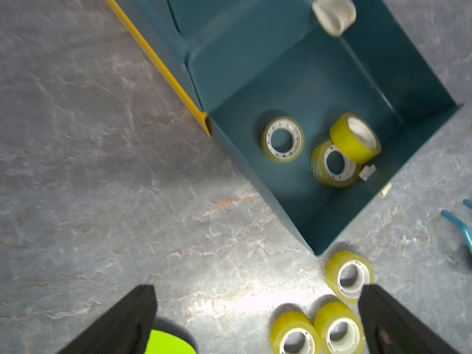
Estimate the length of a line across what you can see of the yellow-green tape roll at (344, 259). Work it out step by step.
Actual size: about 4.4 cm
Edge pixels: (334, 292), (363, 258)
Size in pixels = sqrt((363 - 334)^2 + (292 - 258)^2) = 45 px
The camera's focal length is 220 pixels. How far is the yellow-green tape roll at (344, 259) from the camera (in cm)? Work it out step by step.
Distance = focal length * actual size / size in pixels = 220 * 4.4 / 45 = 21.5 cm
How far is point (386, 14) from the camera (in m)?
0.194
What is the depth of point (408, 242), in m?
0.248
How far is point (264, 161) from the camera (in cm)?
23.2
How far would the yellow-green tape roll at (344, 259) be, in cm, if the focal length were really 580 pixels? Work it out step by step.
Distance = focal length * actual size / size in pixels = 580 * 4.4 / 45 = 56.7 cm
